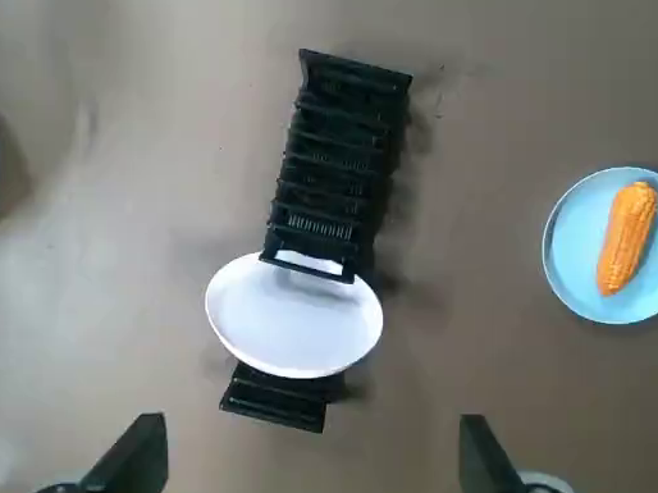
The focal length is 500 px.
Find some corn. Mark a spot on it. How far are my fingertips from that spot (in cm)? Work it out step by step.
Where the fingertips would meet: pixel (316, 419), depth ≈ 15.6 cm
Corn: pixel (624, 234), depth ≈ 55.1 cm
Forward = object depth - fingertip depth = 55.1 - 15.6 = 39.5 cm
Right of the fingertips ≈ 32.3 cm
Down from the fingertips ≈ -6.6 cm
Distance = √(forward² + right² + down²) = √(39.5² + 32.3² + (-6.6)²) = 51.4 cm
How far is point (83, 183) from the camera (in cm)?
59.9
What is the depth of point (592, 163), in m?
0.582
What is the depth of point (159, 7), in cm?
57.3
